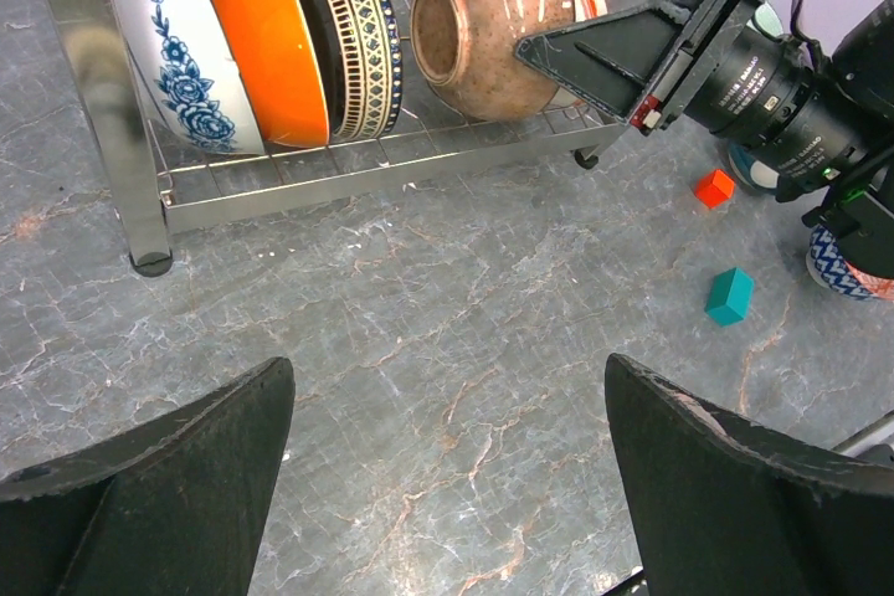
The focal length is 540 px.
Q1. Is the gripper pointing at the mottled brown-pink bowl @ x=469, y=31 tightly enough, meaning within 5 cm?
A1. Yes

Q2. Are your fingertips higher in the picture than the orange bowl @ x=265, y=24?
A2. No

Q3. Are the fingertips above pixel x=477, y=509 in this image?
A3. Yes

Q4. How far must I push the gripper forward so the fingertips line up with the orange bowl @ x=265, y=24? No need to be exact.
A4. About 18 cm

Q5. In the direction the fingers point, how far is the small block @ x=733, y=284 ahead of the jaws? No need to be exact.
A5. About 25 cm

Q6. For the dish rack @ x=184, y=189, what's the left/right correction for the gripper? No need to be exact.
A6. Left 17 cm

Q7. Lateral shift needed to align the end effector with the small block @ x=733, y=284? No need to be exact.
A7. Right 27 cm

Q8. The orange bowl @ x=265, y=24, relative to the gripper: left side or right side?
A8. Left

